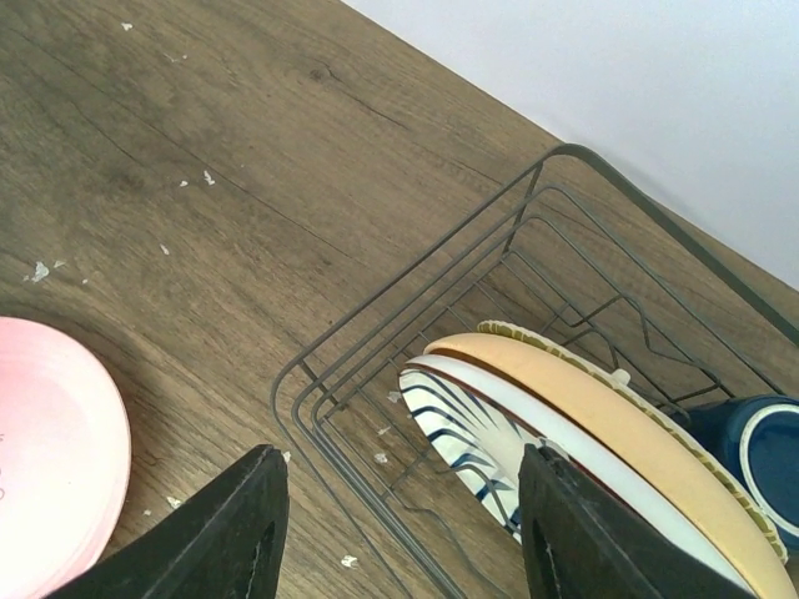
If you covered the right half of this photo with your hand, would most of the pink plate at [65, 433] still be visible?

yes

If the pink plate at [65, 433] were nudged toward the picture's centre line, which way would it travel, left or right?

right

